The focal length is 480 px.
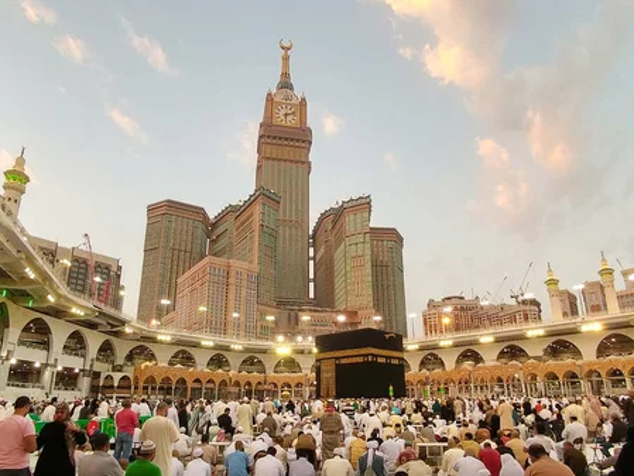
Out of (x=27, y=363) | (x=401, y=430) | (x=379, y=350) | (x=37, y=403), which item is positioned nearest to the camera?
(x=401, y=430)

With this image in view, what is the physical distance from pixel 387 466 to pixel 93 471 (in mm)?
5688

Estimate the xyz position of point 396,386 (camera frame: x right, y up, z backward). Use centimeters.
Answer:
(497, -929, -3028)

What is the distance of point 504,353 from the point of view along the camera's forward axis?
54.0 meters

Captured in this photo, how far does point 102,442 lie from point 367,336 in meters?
25.6

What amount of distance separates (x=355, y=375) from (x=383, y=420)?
1425cm

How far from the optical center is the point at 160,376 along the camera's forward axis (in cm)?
4143

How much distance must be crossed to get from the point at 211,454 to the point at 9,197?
3639 centimetres

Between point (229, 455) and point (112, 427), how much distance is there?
28.8 ft

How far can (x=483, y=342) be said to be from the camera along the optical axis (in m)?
45.1

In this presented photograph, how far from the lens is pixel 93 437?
4.55m

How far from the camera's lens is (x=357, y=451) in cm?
881

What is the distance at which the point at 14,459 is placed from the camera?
477 centimetres

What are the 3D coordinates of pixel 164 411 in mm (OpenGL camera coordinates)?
(-2404, -2742, -7667)

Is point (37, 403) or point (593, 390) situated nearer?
point (37, 403)

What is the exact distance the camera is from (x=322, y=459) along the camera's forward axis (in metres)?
10.0

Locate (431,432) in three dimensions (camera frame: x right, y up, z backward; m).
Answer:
(2.80, -4.76, -11.79)

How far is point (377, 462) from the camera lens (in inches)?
317

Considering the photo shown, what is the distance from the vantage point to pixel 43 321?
34395 millimetres

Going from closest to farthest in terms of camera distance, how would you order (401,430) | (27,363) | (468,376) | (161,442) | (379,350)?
(161,442), (401,430), (379,350), (27,363), (468,376)

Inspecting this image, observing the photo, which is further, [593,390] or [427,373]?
[427,373]

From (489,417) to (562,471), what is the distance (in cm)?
993

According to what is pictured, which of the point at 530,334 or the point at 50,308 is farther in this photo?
the point at 530,334
